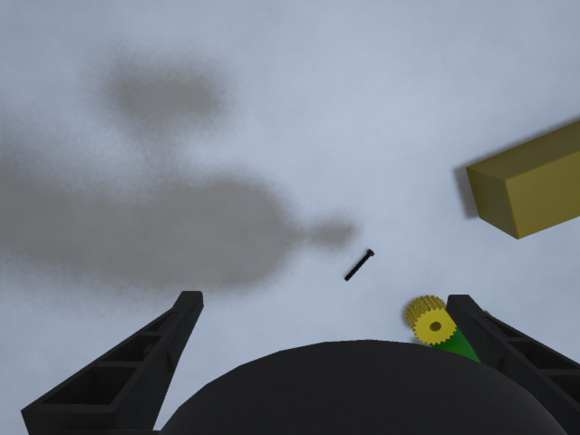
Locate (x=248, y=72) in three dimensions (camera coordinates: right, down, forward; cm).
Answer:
(-2.1, -7.3, 16.4)

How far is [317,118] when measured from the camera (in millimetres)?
171

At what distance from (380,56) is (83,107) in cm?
15.4

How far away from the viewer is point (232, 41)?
0.523ft

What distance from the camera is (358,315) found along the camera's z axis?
21.0cm

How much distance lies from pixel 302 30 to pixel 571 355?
269mm

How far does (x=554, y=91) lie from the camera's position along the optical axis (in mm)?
168

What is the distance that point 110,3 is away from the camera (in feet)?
0.505

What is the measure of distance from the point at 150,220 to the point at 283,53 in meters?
0.116

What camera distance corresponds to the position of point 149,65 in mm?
163

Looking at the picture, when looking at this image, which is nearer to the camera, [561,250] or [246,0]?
[246,0]

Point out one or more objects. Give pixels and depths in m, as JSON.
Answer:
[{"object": "bolt", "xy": [360, 264], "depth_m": 0.195}, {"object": "block", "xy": [530, 184], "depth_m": 0.148}, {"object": "gear", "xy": [428, 314], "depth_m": 0.193}]

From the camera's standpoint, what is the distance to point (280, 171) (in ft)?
0.591

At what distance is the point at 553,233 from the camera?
0.193 meters

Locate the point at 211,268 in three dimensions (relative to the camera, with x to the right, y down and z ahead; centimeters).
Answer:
(-4.8, 3.1, 19.9)

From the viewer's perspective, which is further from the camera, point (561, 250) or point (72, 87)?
point (561, 250)

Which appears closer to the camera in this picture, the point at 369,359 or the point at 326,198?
the point at 369,359
